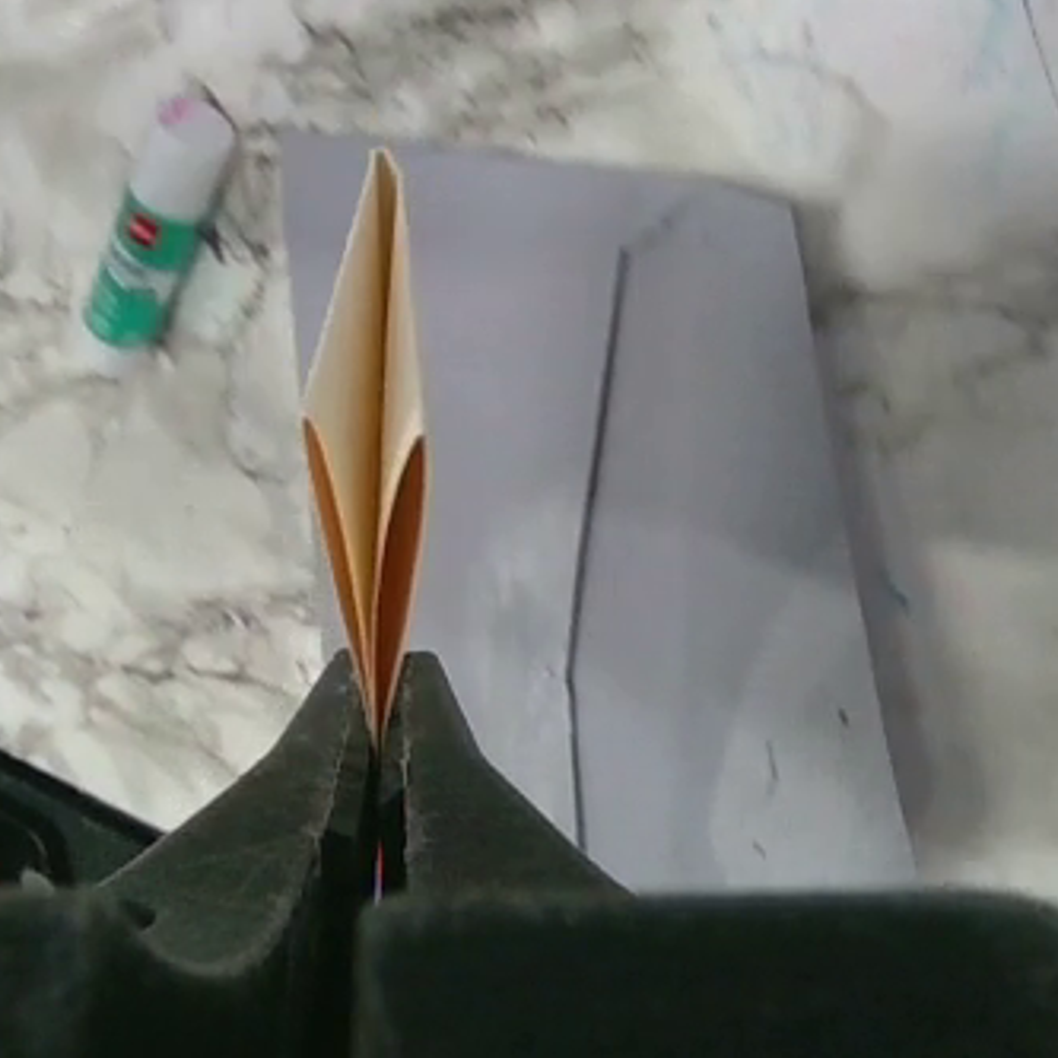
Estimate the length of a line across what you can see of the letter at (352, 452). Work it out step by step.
Physical span ≈ 1.3 cm
Endpoints: (307, 455), (424, 448)
Span in pixels = √((424 − 307)² + (455 − 448)²) = 117 px
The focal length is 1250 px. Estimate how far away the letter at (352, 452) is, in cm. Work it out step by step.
Distance = focal length × physical span / span in pixels = 1250 × 1.3 / 117 = 13.9 cm
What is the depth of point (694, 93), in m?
0.213
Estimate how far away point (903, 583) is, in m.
0.219
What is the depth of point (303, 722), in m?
0.117
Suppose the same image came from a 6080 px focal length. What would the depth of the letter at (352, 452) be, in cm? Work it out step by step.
Distance = focal length × physical span / span in pixels = 6080 × 1.3 / 117 = 67.6 cm
